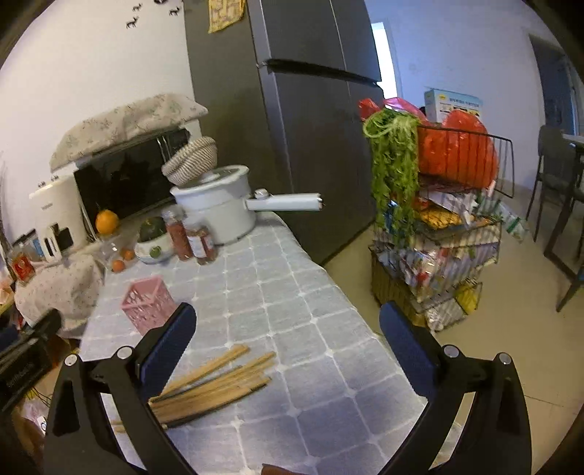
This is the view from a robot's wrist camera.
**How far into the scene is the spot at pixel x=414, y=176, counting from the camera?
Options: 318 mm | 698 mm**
318 mm

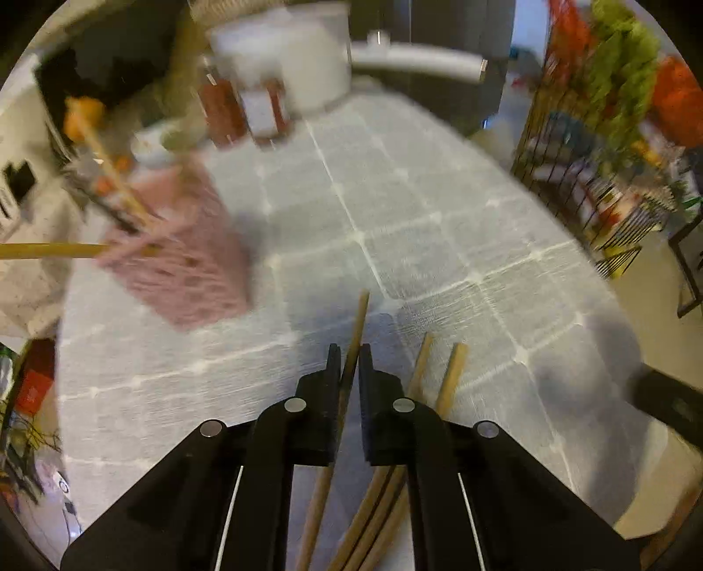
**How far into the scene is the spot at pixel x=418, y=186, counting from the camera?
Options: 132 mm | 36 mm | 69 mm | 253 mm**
253 mm

